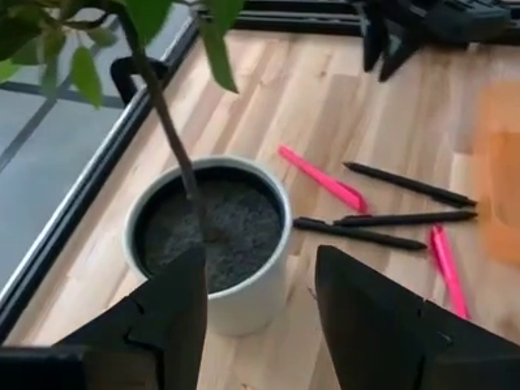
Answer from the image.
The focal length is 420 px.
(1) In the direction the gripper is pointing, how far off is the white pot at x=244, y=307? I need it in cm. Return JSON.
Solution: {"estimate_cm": 18.0}
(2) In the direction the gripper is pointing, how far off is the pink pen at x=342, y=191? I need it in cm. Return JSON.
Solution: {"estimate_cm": 35.2}
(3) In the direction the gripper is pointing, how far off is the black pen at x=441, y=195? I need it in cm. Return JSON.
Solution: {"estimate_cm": 32.7}
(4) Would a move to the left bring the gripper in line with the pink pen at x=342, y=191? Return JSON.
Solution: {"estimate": false}
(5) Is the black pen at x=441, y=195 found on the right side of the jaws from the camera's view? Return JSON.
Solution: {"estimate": true}
